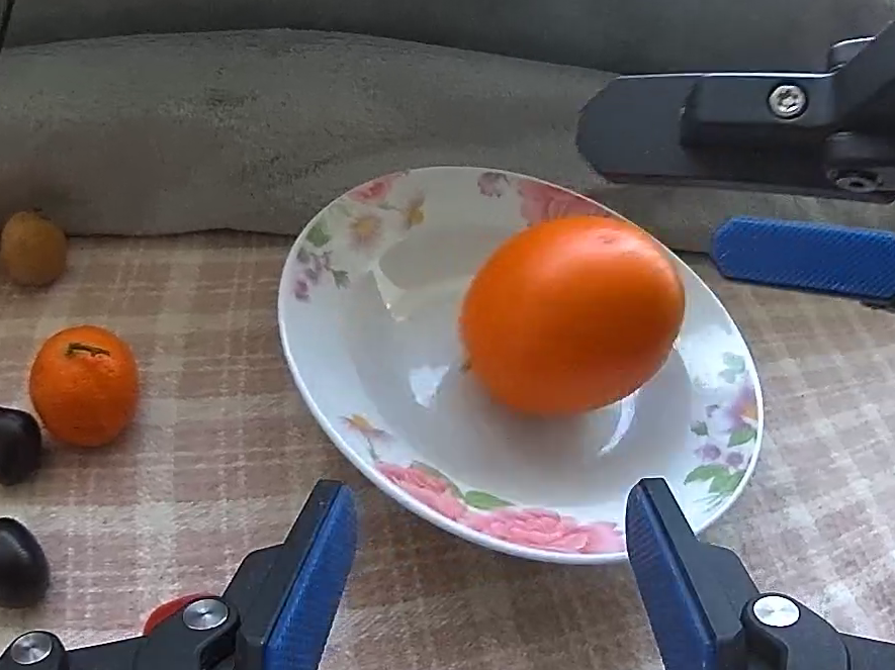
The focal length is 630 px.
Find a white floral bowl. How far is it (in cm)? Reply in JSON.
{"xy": [346, 227], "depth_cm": 22.5}
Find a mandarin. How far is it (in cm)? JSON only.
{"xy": [83, 386], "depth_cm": 15.0}
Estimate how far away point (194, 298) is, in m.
0.218
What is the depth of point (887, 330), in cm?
36.5
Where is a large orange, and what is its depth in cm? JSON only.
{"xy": [573, 313], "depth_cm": 16.9}
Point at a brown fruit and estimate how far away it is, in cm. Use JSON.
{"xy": [32, 248], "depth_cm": 18.3}
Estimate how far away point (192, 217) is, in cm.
23.0
